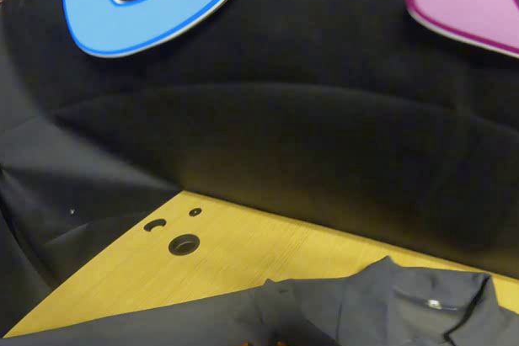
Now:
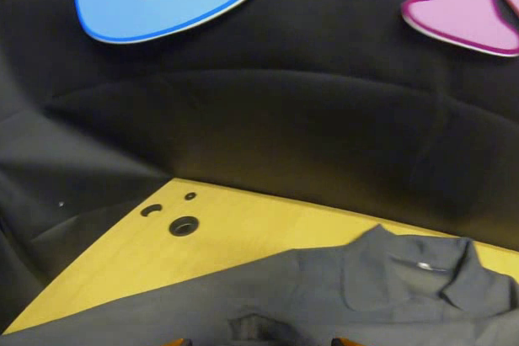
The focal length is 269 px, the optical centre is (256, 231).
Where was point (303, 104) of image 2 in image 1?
[301, 121]
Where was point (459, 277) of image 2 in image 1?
[471, 318]
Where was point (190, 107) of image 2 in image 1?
[186, 122]
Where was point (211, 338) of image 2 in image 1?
out of view
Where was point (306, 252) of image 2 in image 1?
[305, 281]
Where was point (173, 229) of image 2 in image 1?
[174, 247]
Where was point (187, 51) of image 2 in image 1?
[174, 64]
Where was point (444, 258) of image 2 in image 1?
[457, 295]
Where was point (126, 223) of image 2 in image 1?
[129, 237]
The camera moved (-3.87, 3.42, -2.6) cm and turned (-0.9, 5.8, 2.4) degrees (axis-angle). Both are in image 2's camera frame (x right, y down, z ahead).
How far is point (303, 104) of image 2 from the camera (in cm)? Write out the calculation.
Same point in image 1: (301, 121)
Lens distortion: too large to triangulate
Estimated depth ≈ 26.9 cm
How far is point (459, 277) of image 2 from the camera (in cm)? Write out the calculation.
Same point in image 1: (471, 318)
Lens distortion: too large to triangulate
Estimated depth ≈ 29.1 cm
